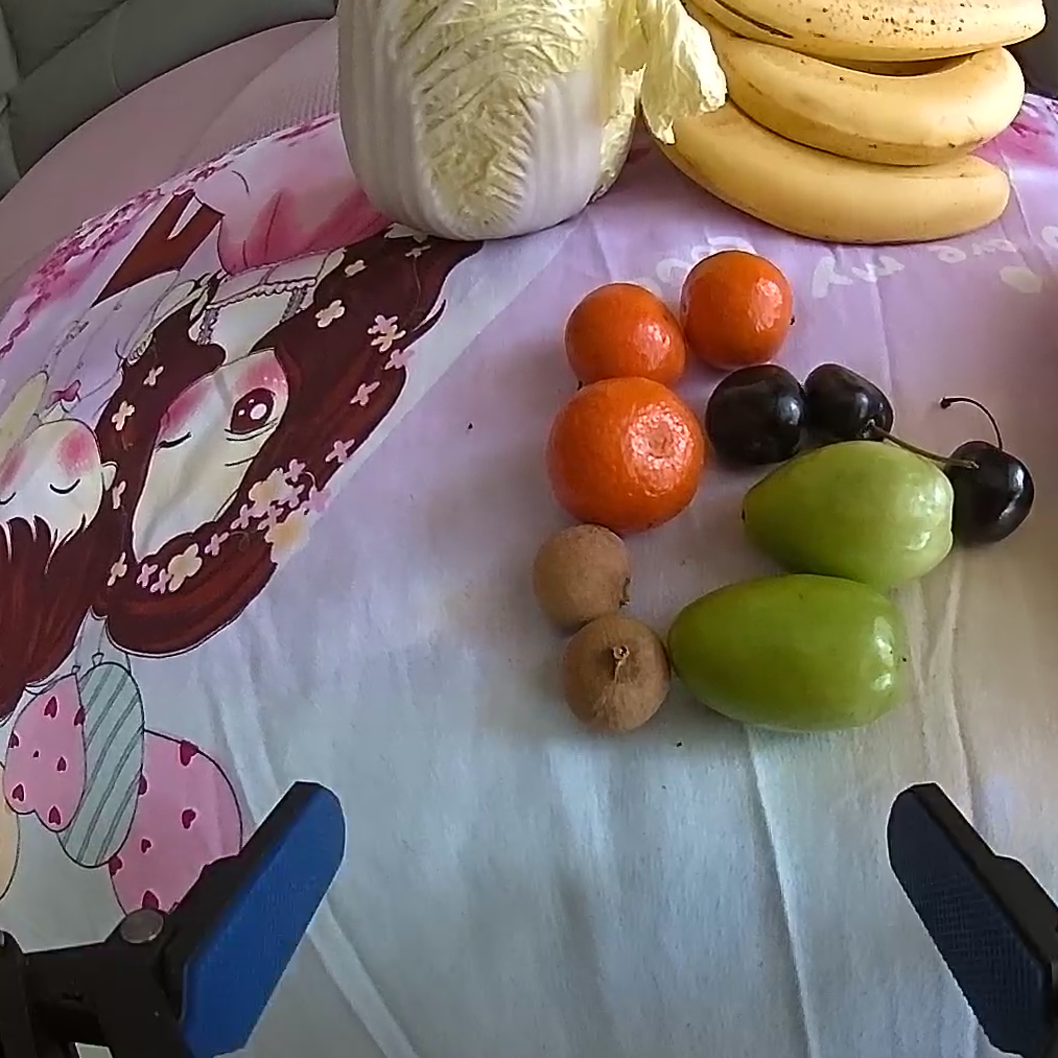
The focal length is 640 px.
Input: Scrolling through this picture from its upper end, which of the pale yellow-white cabbage or the dull brown fruit @ (613, 662) do you come across first?
Output: the pale yellow-white cabbage
Input: Suppose the photo fades out column by column, beginning on the left. Is the pink-and-lilac cartoon-print cloth @ (230, 512) gone before the middle of the picture?
Output: yes
